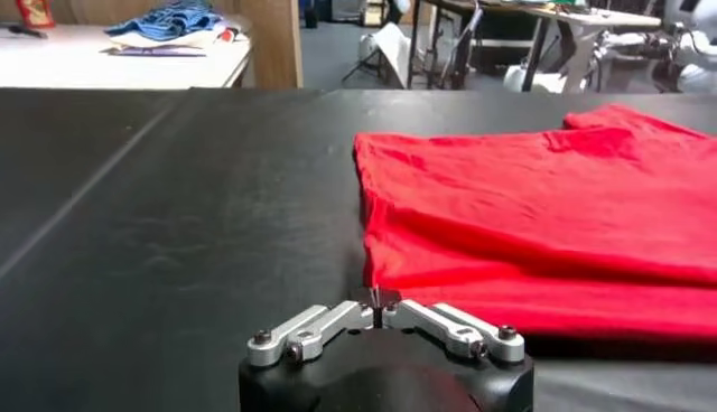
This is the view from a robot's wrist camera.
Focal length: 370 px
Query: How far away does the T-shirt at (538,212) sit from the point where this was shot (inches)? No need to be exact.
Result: The T-shirt at (538,212) sits about 13 inches away.
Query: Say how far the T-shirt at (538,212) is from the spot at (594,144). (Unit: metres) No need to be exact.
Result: Around 0.18 metres, point to point.
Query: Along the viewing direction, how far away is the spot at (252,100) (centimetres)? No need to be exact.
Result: It's about 57 centimetres away.
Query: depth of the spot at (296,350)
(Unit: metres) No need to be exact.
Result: About 0.15 metres from the camera.
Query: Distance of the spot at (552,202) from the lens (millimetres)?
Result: Around 342 millimetres.
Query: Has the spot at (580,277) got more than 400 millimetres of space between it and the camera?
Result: nope
